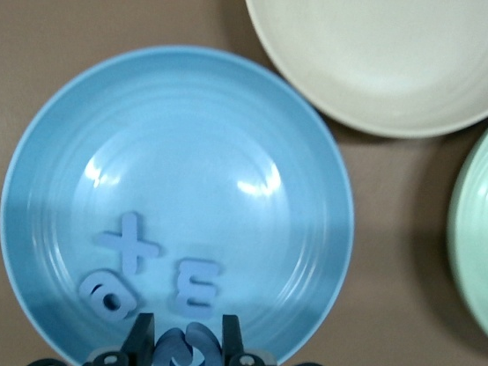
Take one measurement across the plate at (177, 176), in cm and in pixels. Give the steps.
True span ≈ 19.4 cm
Opposite edges: (0, 207), (352, 201)
Apparent span = √((352 − 0)² + (207 − 201)²) = 352 px
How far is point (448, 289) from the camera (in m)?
0.23
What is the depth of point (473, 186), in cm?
20.8
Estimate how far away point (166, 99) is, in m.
0.20
